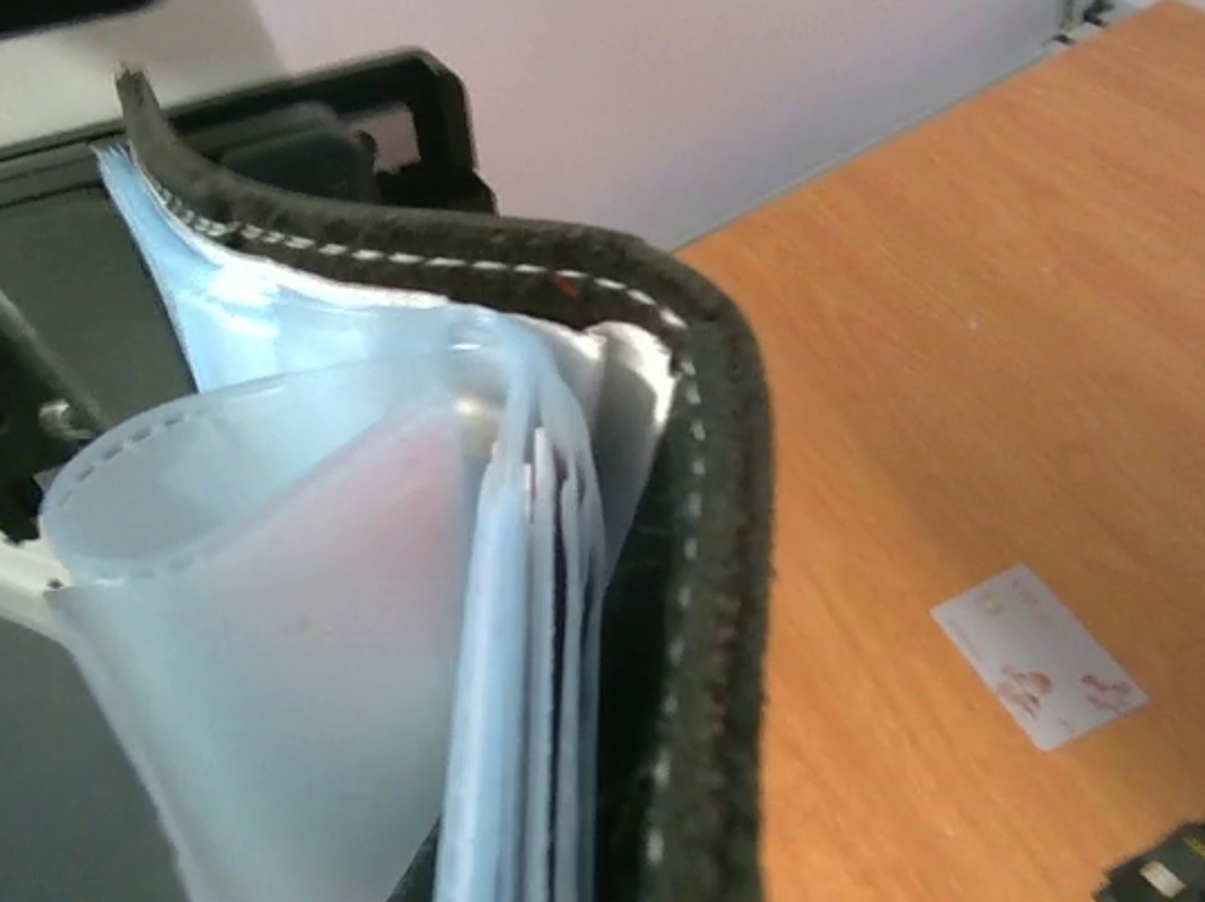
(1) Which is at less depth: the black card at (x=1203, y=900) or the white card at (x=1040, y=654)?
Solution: The black card, it seems.
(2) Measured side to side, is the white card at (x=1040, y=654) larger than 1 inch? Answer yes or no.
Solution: yes
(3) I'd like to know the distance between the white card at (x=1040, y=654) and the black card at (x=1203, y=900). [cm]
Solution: The distance is about 11.6 centimeters.
